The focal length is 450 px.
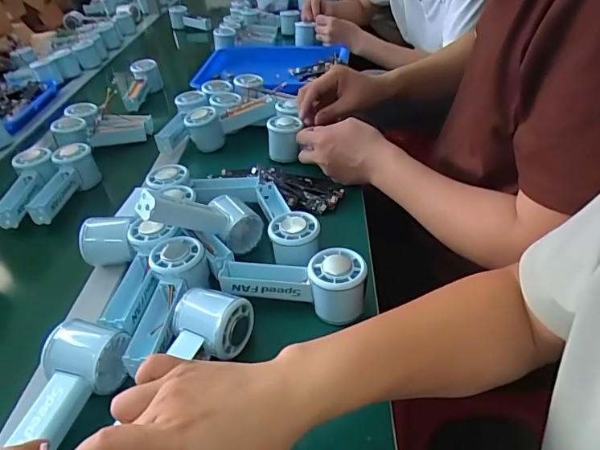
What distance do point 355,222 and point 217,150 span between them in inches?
11.81

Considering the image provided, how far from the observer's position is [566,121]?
1.166 ft

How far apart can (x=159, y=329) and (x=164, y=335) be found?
21 mm

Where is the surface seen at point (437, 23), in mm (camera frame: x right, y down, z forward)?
(373, -545, 1226)

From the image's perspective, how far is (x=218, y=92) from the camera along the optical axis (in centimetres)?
81.1

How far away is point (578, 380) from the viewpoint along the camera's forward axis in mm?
294

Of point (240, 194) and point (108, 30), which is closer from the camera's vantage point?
point (240, 194)

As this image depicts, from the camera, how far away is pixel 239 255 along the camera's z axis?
55.9 centimetres

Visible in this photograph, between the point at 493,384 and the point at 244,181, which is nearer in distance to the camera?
the point at 493,384

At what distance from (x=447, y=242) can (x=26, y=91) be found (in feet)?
2.971

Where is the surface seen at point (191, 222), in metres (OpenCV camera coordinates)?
(-0.120, -0.003, 0.500)

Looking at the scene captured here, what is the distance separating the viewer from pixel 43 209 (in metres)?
0.612

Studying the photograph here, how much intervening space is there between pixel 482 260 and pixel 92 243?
0.444m

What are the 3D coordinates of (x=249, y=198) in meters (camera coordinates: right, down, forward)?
(-0.068, -0.037, 0.616)

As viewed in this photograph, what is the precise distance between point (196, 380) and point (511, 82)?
38.5 centimetres

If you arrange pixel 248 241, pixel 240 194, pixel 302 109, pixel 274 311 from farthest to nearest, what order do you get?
pixel 302 109 → pixel 240 194 → pixel 248 241 → pixel 274 311

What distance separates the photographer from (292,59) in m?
1.103

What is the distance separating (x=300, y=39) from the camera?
113.1cm

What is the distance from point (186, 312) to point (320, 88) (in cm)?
38.5

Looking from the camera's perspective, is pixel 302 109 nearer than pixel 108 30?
Yes

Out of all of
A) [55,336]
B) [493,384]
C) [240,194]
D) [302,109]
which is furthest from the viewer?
[302,109]

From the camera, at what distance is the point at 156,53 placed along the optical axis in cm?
152.2

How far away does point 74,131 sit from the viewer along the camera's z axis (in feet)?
2.486
